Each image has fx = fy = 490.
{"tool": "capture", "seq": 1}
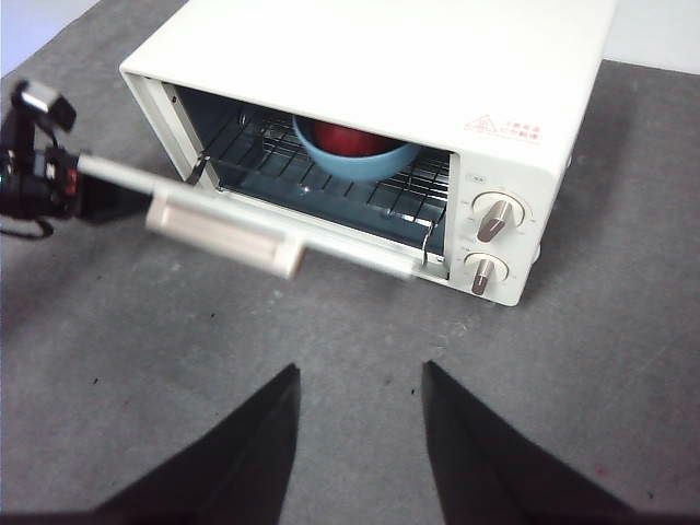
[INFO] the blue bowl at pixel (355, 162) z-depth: 416mm
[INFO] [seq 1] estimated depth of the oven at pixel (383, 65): 375mm
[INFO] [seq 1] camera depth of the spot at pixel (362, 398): 443mm
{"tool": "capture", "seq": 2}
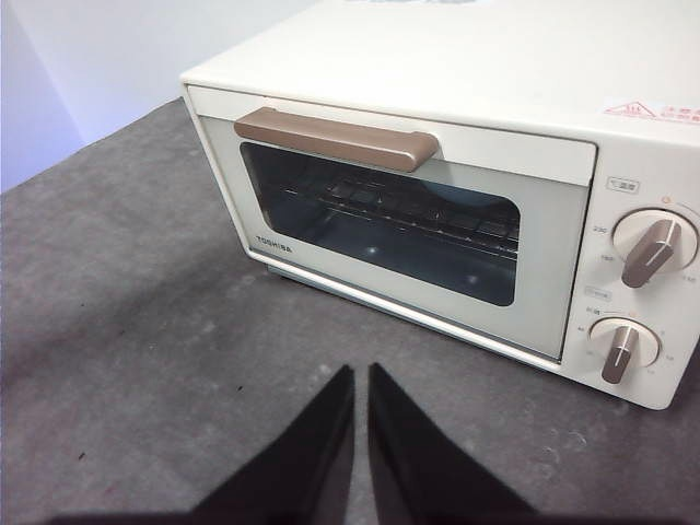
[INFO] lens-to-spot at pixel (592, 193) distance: 238mm
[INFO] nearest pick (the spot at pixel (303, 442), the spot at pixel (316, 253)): the spot at pixel (303, 442)
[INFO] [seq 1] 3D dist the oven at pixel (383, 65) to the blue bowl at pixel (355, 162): 79mm
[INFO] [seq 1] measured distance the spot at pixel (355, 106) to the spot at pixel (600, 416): 322mm
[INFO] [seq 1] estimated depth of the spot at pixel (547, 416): 420mm
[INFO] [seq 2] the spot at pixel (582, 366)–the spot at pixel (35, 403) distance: 427mm
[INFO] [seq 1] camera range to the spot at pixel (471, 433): 85mm
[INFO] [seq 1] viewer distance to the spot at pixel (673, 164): 558mm
